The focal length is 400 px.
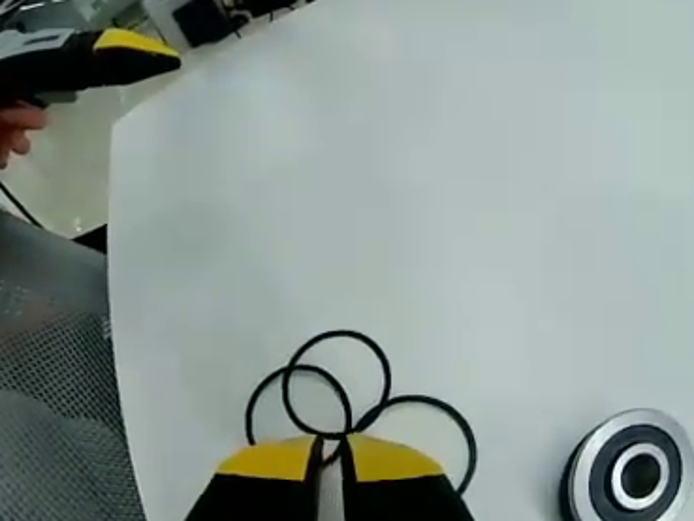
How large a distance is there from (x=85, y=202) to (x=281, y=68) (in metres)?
2.272

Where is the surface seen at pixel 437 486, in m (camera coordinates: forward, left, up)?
(0.076, -0.020, -0.049)

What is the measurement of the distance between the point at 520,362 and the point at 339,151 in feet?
0.513

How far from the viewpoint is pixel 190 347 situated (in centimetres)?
17.7

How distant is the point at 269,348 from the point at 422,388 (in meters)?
0.067

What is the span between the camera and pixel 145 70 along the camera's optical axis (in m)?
0.164

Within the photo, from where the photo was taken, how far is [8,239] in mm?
192

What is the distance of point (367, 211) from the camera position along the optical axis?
19.3cm

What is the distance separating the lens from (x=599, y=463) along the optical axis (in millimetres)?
84

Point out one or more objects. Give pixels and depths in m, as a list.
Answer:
- round silver-and-black metal wheel (625, 478): 0.077 m

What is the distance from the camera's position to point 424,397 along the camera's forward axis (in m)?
0.131

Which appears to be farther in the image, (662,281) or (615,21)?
(615,21)

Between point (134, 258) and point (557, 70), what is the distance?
0.307 metres

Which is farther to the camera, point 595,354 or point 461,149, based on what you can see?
point 461,149

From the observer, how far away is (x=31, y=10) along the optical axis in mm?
3244

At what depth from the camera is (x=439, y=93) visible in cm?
23.5

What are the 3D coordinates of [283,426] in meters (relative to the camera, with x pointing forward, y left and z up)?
(0.141, 0.024, -0.063)

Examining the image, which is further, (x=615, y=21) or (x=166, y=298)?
(x=615, y=21)
